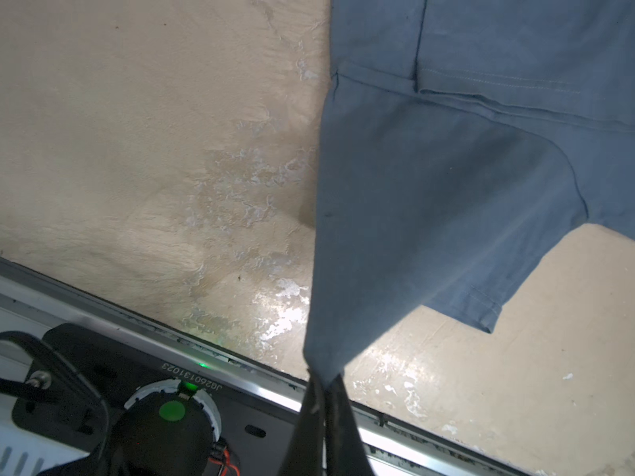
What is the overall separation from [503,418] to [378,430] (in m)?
0.104

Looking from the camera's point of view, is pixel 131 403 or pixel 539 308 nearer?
pixel 131 403

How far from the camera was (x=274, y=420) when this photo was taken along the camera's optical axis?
0.667 ft

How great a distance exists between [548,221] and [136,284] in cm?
30.9

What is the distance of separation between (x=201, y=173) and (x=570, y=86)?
0.279 meters

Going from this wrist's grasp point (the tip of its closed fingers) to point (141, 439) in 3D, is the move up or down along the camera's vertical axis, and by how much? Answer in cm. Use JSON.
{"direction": "down", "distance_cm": 5.5}

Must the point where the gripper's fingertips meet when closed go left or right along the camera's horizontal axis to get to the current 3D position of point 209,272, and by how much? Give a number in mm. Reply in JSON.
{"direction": "left", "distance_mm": 78}

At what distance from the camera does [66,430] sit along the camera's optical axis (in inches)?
7.58

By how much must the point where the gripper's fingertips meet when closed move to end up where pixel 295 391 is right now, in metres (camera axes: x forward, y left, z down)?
(0.109, 0.018, 0.059)

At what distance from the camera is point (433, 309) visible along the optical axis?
0.204 metres

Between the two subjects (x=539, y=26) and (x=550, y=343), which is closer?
(x=539, y=26)

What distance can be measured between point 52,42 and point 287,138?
0.516 ft

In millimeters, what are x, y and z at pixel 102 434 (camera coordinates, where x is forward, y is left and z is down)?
(195, 151, 129)

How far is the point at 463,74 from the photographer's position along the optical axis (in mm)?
187

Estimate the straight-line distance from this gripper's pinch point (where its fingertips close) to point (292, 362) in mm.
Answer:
115

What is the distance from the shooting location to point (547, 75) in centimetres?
19.1

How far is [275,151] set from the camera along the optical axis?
0.186 m

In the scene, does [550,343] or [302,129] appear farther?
[550,343]

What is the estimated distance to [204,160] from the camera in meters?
0.183

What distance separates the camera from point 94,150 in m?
0.179

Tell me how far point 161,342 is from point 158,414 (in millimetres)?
44

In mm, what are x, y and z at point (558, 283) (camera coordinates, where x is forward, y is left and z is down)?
(208, -193, 33)

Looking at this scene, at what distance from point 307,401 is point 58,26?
25.2cm

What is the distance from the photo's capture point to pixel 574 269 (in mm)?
208

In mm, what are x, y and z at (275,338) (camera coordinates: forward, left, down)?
(199, 31, 69)
